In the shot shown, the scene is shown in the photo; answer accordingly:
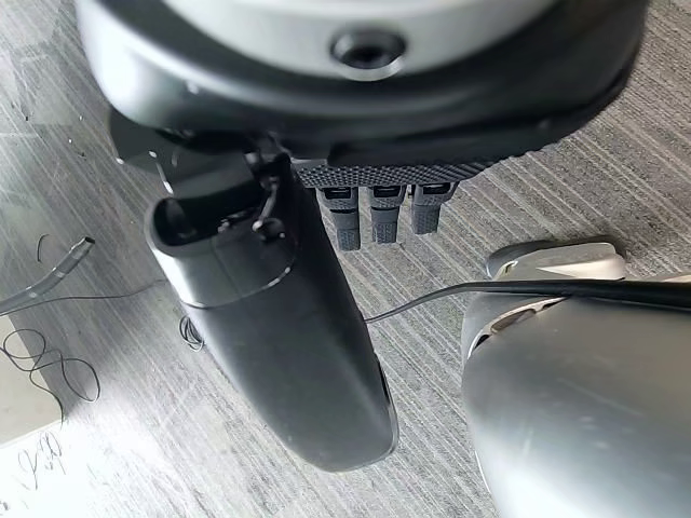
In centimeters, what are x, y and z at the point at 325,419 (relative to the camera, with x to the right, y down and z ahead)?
(-0.5, 3.8, 8.1)

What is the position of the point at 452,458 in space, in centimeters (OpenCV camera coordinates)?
(21.8, 37.7, 65.0)

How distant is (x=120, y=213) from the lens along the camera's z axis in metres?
0.97

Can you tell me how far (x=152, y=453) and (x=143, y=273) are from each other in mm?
579

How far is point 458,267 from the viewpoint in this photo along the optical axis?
2.014ft

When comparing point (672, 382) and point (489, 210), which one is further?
point (489, 210)

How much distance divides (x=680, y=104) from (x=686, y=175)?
0.361ft

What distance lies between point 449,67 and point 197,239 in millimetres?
52

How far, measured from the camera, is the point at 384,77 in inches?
1.72

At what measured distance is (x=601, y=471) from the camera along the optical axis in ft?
0.22

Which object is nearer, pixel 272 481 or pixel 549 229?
pixel 549 229

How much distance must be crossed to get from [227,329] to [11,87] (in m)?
1.69

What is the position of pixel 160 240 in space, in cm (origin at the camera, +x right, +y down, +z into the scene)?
(-3.4, -0.5, 6.0)

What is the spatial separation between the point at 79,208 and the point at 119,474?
905mm

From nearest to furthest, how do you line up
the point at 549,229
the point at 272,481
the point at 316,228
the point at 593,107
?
1. the point at 593,107
2. the point at 316,228
3. the point at 549,229
4. the point at 272,481

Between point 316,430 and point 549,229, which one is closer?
point 316,430

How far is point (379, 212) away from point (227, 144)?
11.9cm

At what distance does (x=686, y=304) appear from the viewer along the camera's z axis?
0.306 ft

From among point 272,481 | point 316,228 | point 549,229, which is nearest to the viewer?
point 316,228

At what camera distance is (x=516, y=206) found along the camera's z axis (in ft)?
1.88

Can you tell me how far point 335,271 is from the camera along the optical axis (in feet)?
0.25

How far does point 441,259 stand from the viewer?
623 mm

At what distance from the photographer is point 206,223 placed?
6.2cm
